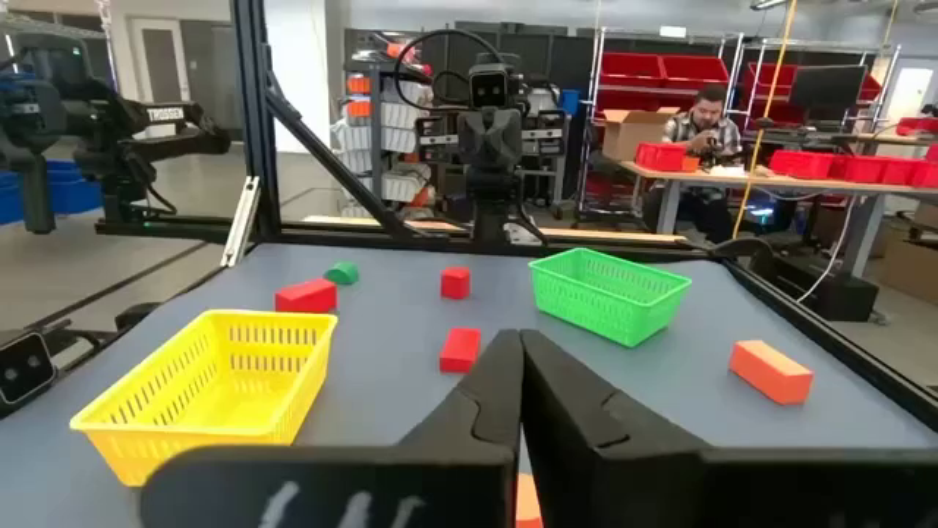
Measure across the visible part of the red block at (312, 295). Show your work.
Physical span ≈ 6.3 cm
Opposite edges: (276, 295), (336, 295)
Apparent span = 336 - 276 = 60 px
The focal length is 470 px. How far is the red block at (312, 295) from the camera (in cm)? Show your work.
Depth = focal length × physical span / apparent span = 470 × 6.3 / 60 = 49.4 cm
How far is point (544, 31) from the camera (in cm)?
414.8
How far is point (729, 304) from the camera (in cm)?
60.0
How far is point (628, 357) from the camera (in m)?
0.462
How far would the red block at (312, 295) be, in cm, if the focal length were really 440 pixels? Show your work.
Depth = focal length × physical span / apparent span = 440 × 6.3 / 60 = 46.2 cm
